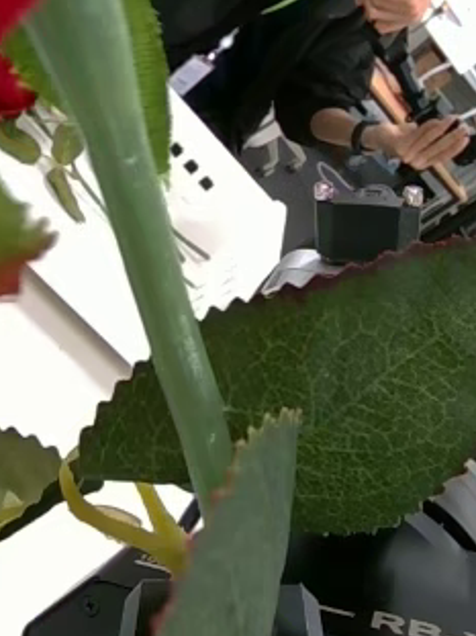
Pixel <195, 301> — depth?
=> The camera is 817 millimeters from pixel <195, 301>.
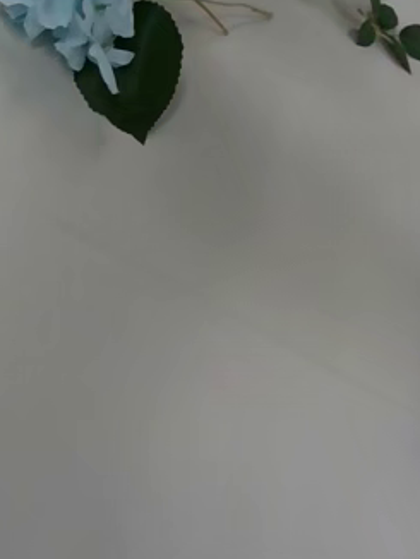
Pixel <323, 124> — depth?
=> The camera is 627 millimeters from pixel <323, 124>.
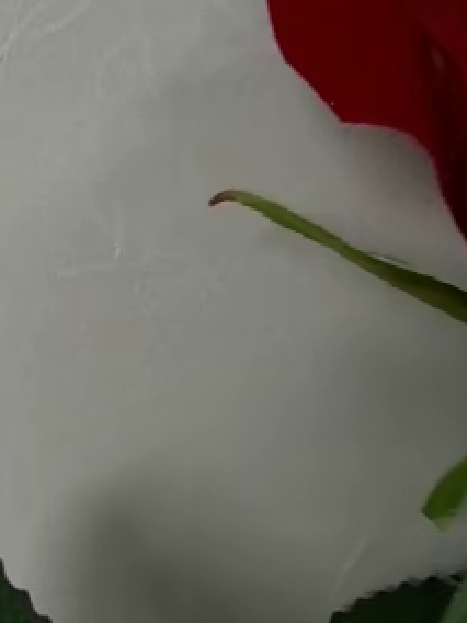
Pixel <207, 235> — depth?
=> The camera is 98 millimeters from pixel <207, 235>.
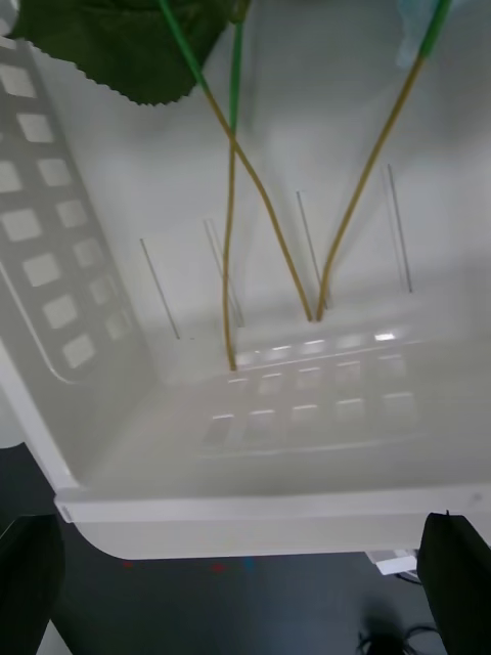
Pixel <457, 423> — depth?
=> The camera is 181 millimeters from pixel <457, 423>.
